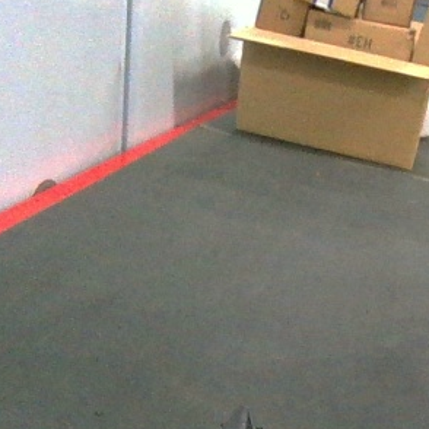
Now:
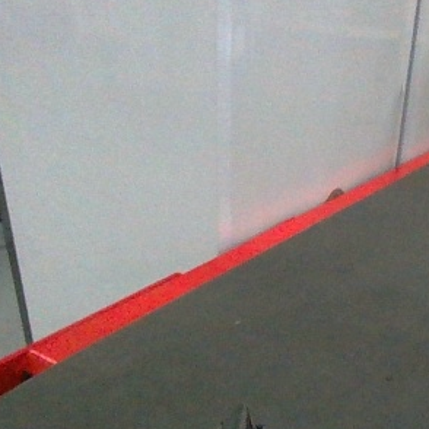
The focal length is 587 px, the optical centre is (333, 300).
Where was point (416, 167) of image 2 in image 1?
[146, 152]
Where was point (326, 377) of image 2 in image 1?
[17, 423]
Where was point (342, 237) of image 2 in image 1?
[49, 239]
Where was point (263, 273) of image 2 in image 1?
out of view
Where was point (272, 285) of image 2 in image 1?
out of view
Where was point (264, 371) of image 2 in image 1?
out of view
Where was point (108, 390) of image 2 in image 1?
out of view
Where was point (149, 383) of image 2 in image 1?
out of view
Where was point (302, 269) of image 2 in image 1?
out of view
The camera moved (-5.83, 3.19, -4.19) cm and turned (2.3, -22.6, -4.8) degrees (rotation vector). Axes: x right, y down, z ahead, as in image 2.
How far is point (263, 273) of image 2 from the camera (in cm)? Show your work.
Same point in image 1: out of view, so can't triangulate
Depth ~ 78.1 cm
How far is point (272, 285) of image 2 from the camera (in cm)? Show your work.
Same point in image 1: out of view, so can't triangulate
Depth ~ 75.2 cm
